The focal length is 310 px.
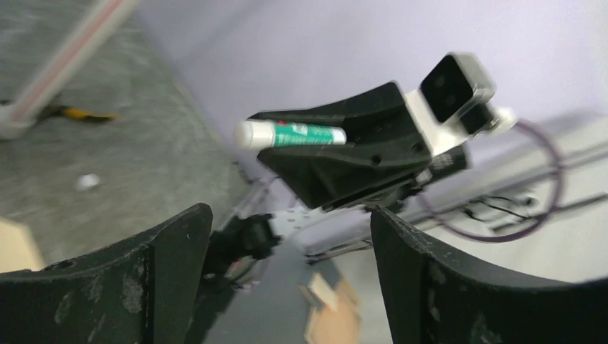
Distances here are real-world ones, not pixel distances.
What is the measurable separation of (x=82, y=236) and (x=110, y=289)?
1.583ft

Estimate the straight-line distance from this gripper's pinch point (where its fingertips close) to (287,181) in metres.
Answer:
0.058

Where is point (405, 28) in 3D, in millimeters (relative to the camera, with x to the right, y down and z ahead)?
(233, -332, 700)

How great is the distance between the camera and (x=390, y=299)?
0.376ft

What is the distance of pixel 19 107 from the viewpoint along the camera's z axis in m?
0.385

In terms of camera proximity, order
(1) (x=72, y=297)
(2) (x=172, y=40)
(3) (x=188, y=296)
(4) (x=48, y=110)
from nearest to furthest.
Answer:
1. (1) (x=72, y=297)
2. (3) (x=188, y=296)
3. (4) (x=48, y=110)
4. (2) (x=172, y=40)

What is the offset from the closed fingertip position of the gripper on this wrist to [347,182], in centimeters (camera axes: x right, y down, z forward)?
(3.8, -1.1, 7.7)

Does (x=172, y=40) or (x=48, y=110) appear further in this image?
(x=172, y=40)

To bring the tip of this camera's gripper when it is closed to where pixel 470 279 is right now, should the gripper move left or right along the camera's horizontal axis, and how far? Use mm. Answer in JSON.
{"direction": "right", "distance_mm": 41}

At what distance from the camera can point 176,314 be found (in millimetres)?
106

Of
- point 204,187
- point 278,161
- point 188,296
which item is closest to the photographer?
point 188,296

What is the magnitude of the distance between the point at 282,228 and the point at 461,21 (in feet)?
1.961

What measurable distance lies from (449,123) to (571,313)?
0.728ft

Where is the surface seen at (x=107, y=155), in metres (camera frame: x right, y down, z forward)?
(-0.347, -0.033, 0.543)

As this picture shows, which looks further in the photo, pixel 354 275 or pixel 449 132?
pixel 354 275

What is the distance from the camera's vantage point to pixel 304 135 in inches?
7.64

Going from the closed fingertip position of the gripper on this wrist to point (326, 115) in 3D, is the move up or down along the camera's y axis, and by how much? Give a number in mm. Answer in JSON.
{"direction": "up", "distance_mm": 58}

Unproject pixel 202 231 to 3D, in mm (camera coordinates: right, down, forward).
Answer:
(-43, 25, 133)

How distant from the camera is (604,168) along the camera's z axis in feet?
2.753

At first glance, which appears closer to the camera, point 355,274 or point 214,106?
point 214,106

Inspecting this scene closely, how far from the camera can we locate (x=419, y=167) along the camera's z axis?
22.1 cm

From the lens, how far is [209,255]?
0.633 metres

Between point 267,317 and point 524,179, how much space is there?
0.695m

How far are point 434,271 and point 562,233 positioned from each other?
3.999ft

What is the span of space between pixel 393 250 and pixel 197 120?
0.772 meters

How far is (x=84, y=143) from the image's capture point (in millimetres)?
514

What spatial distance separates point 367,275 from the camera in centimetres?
121.4
